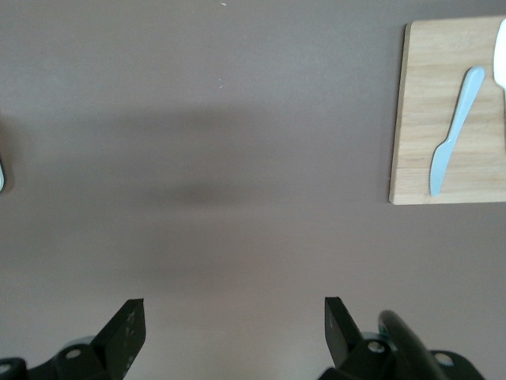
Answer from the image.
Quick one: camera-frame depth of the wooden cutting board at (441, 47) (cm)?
Approximately 37.7 cm.
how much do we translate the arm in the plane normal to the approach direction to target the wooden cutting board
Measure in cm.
That's 24.5 cm to the right and 21.2 cm up.
